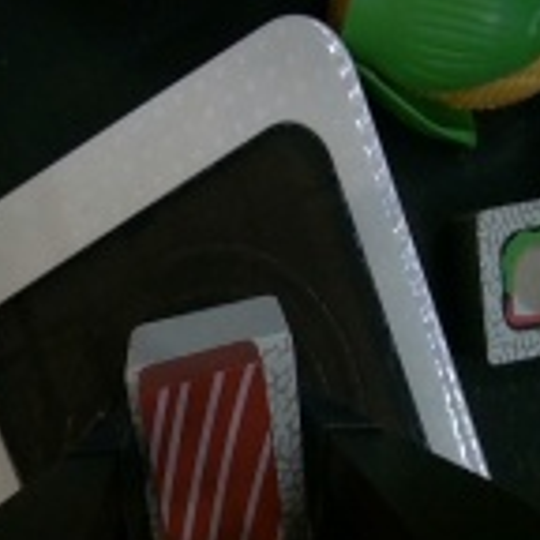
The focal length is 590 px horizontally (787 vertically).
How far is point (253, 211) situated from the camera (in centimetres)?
17.8

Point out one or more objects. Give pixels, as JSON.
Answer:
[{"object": "salmon sushi", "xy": [230, 519]}]

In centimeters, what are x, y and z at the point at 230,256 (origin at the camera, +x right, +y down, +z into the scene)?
(-1.2, -0.3, 17.8)

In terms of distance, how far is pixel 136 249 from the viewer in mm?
173

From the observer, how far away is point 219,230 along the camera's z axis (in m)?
0.177

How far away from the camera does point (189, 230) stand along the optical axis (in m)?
0.176

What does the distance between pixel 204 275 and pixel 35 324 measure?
0.052 metres

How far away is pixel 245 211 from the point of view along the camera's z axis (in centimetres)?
17.8

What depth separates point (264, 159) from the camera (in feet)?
0.584

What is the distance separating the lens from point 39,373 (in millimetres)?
168

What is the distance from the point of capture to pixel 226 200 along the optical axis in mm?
177

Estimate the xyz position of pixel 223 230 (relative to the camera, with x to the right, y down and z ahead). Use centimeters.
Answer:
(-1.4, -0.9, 17.7)
